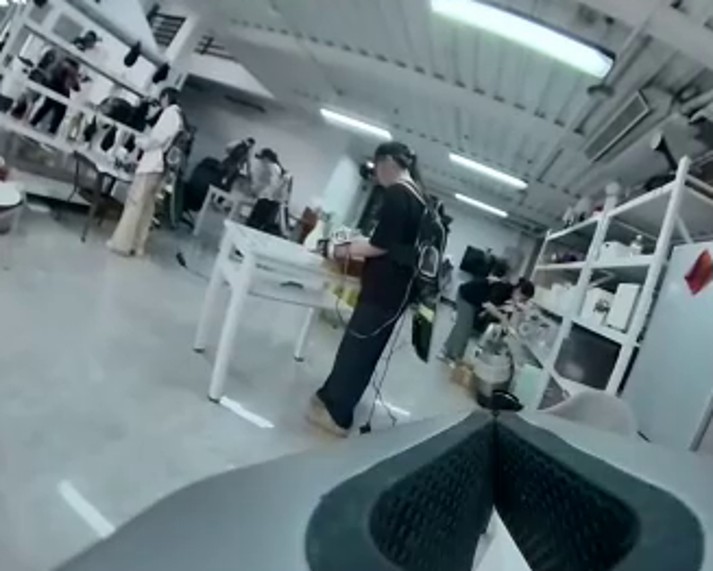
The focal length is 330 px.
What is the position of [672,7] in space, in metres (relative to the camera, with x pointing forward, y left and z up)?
(0.903, -1.644, 1.658)

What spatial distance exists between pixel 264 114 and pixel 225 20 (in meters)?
1.73

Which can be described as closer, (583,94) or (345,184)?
(583,94)

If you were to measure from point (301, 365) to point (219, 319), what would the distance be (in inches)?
30.88

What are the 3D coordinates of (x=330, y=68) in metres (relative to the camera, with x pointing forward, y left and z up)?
(4.344, 0.565, 3.026)

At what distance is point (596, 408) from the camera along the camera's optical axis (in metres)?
1.02

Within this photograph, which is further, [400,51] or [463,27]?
[400,51]

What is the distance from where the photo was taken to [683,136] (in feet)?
4.64

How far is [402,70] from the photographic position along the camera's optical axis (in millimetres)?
3506

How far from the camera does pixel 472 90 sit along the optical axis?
3193 millimetres

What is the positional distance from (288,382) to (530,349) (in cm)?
203.9

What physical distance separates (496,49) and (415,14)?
807 millimetres

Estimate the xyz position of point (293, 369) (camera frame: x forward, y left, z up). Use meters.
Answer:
(2.447, 0.456, -0.585)

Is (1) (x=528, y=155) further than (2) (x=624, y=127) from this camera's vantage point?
Yes

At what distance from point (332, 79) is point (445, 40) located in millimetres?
2535

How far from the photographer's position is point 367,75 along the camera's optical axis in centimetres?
393.6

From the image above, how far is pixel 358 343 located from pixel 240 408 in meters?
0.75

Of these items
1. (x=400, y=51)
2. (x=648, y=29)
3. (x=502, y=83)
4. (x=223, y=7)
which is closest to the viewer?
(x=648, y=29)

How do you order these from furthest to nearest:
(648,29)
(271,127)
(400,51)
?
(271,127) → (400,51) → (648,29)

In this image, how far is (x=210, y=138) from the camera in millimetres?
5972

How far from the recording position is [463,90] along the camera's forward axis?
324.7cm

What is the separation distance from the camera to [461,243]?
16.421 ft

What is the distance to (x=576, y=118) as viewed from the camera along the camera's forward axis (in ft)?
8.37
